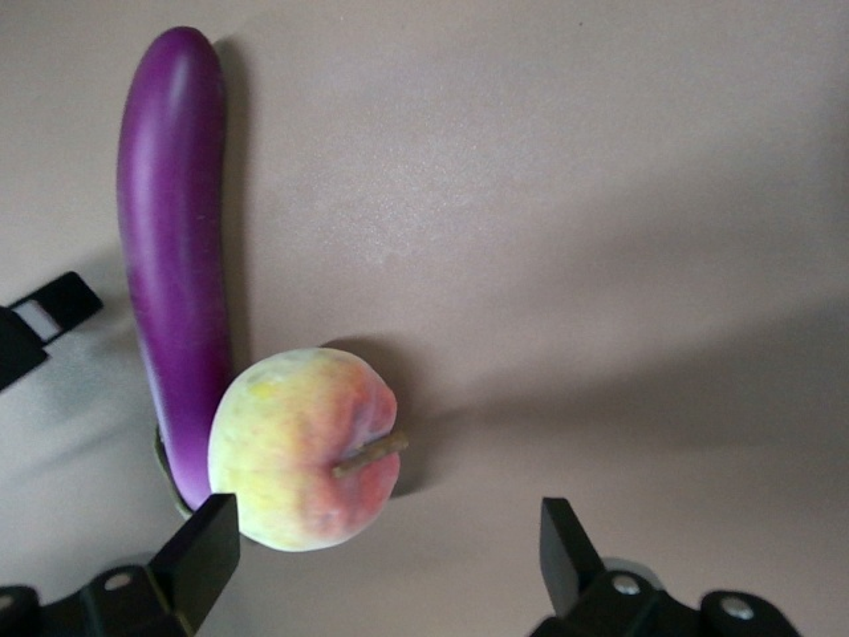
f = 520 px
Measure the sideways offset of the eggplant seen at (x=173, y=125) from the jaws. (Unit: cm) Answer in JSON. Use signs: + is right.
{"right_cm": -9.0}
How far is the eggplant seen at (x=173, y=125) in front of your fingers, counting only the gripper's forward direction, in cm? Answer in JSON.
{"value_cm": 5.6}
